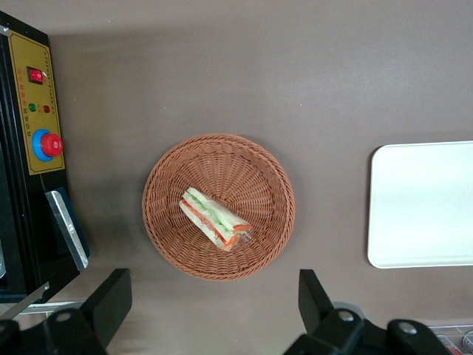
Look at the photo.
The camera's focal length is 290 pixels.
### Of the brown wicker basket and the sandwich, which is a longer way from the camera?
the brown wicker basket

### What does the brown wicker basket measure across?
28.9 cm

